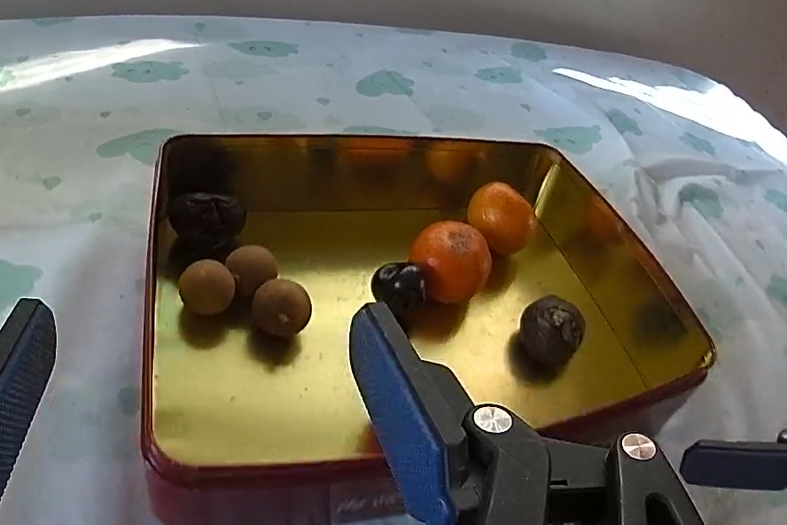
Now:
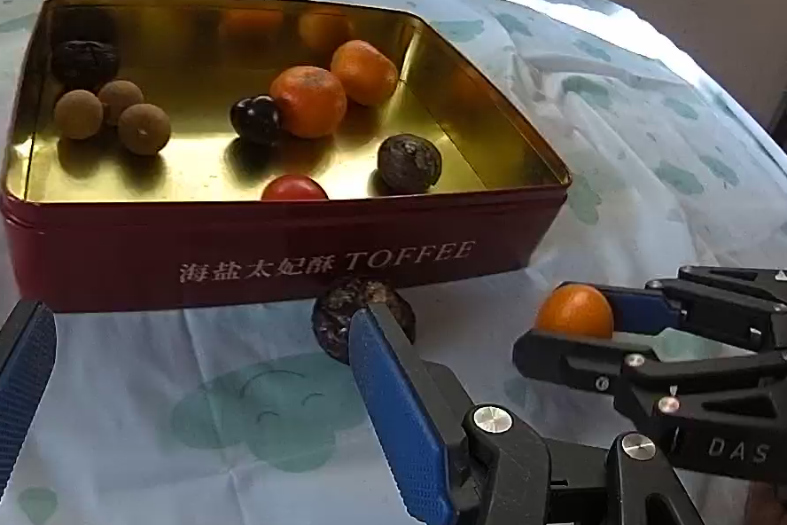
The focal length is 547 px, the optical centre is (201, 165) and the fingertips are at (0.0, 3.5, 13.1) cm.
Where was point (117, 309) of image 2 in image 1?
out of view
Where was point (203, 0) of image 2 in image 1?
[328, 140]
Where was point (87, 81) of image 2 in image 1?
[211, 242]
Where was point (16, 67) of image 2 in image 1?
[136, 228]
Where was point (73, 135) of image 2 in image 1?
[200, 310]
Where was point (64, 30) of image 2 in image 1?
[181, 175]
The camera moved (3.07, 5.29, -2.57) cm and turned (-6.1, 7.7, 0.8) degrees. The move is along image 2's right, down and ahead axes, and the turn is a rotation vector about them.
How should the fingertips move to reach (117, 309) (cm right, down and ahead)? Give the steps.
In image 1: out of view, so can't triangulate
Depth by eye ≈ 19.2 cm
Right of the camera ≈ -3.0 cm
Down from the camera ≈ 5.2 cm
Offset = (right, down, depth) - fingertips = (-3.0, 5.2, 19.2) - (0.0, 3.5, 13.1) = (-3.0, 1.7, 6.1) cm
Between the fingers? no
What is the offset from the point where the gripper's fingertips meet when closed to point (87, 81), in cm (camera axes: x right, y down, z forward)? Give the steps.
In image 1: (211, 242)
Lens distortion: small
Without the rotation = (211, 242) rotated by (6.1, -7.7, -0.8) degrees = (138, 184)
Disparity in y = 184 - 81 = 103 px
Pixels from centre = 184 - 165 = 19 px
Depth = (focal length · move down - pixels from centre · move ahead) / disparity = (547 · 5.29 - 19 · (-2.57)) / 103 = (2893.63 - (-48.83)) / 103 = 2942.46 / 103 = 28.6 cm
Right of the camera ≈ -6.1 cm
Down from the camera ≈ -4.5 cm
Offset = (right, down, depth) - fingertips = (-6.1, -4.5, 28.6) - (0.0, 3.5, 13.1) = (-6.1, -8.0, 15.5) cm
Between the fingers? no
